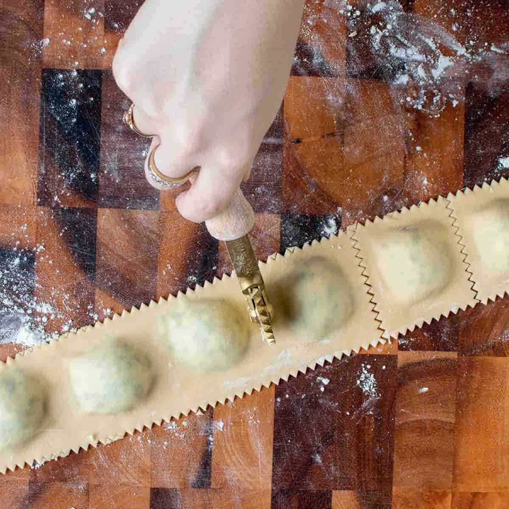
[INFO] the green filling visible through dough at pixel (x=110, y=378) range from camera: 36.5 cm.
[INFO] the cut ravioli square at pixel (x=414, y=266) depth: 36.9 cm.
[INFO] the green filling visible through dough at pixel (x=110, y=378) width estimate: 3.3 cm.
